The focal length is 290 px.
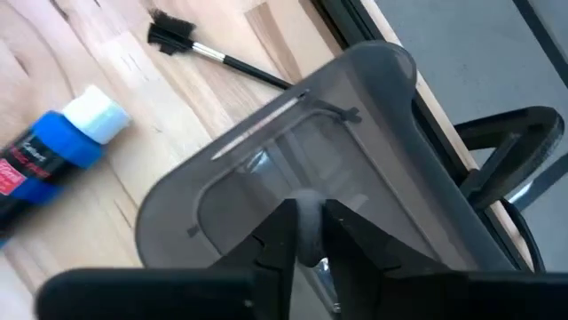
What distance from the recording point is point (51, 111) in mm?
150

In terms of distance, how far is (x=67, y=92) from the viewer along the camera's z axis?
0.175m

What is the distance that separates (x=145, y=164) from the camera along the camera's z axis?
0.180 meters

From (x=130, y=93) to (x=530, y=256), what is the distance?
310 mm

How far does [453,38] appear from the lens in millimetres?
1260

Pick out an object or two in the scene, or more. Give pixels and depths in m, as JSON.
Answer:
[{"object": "smoky translucent plastic bin", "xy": [373, 133], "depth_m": 0.208}, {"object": "glossy blue plastic bottle", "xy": [49, 160], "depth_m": 0.143}]

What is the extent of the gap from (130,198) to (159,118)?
5.3cm

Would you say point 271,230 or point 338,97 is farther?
point 338,97

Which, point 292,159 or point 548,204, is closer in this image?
point 292,159

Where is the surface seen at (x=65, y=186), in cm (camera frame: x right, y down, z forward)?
(-13.0, 1.5, 17.0)

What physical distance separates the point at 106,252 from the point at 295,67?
0.169 metres

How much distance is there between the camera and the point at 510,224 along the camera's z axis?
21.4 cm

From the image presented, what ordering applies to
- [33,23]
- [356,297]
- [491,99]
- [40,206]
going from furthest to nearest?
1. [491,99]
2. [33,23]
3. [40,206]
4. [356,297]

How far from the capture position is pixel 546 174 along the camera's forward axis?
1324 mm

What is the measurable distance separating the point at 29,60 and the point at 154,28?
75mm

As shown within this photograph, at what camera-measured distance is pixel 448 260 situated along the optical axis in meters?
0.210

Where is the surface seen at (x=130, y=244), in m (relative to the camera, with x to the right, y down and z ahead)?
(-0.093, 0.051, 0.175)

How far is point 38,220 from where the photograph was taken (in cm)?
16.7
